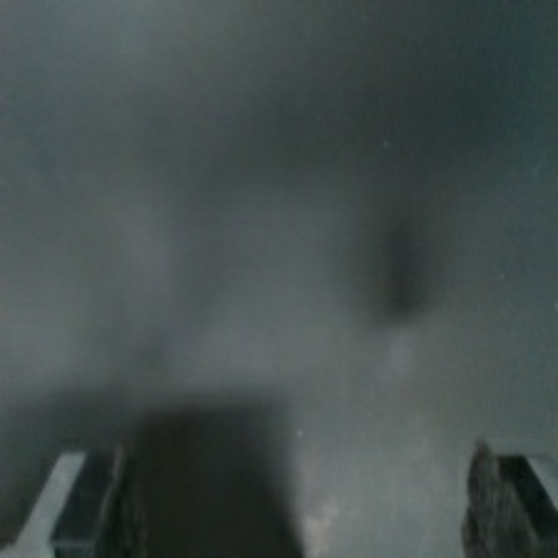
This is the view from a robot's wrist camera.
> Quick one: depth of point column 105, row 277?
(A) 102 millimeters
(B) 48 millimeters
A
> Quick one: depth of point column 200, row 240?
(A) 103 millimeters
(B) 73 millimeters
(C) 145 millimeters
A
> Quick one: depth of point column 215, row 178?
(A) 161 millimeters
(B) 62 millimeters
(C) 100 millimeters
C
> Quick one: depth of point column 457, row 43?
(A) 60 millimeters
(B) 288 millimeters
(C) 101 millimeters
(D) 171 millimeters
C
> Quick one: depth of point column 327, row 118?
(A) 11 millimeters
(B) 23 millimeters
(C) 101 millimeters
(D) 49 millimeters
C
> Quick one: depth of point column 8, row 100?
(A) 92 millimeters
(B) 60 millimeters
A
